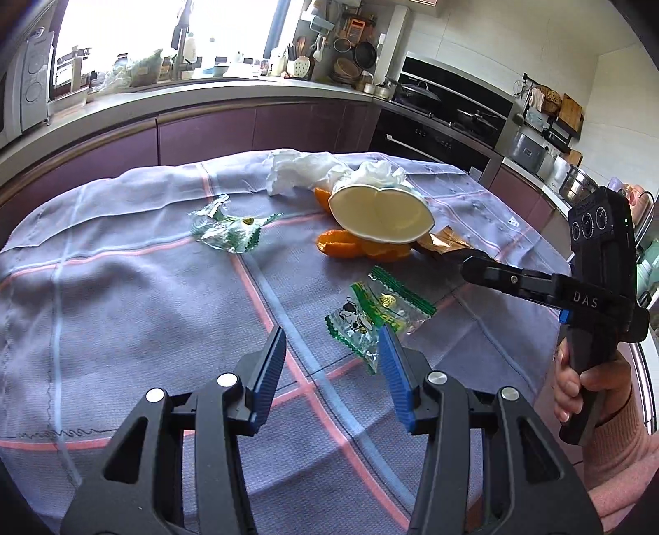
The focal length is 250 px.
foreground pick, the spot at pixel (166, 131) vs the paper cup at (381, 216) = The paper cup at (381, 216)
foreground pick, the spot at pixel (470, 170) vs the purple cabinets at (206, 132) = The purple cabinets at (206, 132)
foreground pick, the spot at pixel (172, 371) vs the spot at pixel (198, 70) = The spot at pixel (172, 371)
